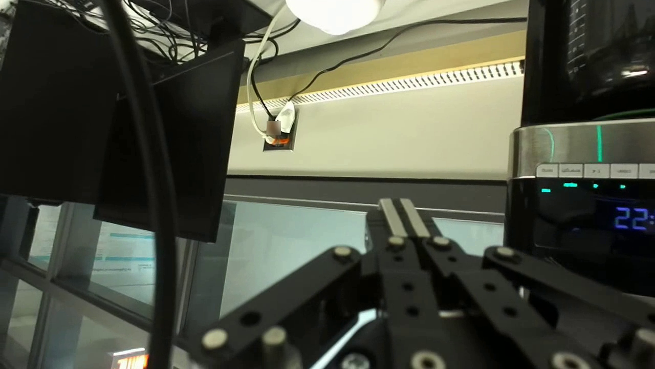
> In this picture, how far from the camera is the spot at (x=287, y=311) in millimetres? A rough figure will do.
94
> The spot at (x=561, y=16) and the coffee maker seen at (x=583, y=145): which one is nearer to the camera?
coffee maker seen at (x=583, y=145)
> Can you estimate how far the spot at (x=378, y=126) is from the coffee maker seen at (x=583, y=145) in millimetres? A rough figure will do.
612
> How far apart, point to point, are the spot at (x=286, y=314) and the spot at (x=339, y=228) in millimetres? A rough figure will do.
941
> Tell me how far into the scene the spot at (x=339, y=228) sits, measured from the camera. (in millimetres) A rough figure will do.
1029
> From this vantage point, how far off is the spot at (x=378, y=126) in millimetres? A rough figure will do.
893
